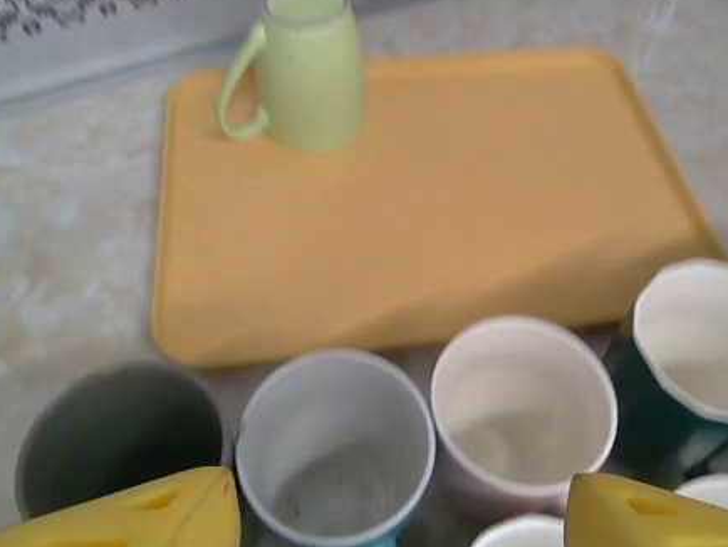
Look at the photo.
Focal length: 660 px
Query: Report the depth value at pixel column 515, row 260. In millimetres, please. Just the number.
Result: 447
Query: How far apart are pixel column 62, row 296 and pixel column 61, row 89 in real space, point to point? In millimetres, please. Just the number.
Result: 220
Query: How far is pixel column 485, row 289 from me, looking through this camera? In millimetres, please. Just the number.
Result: 434
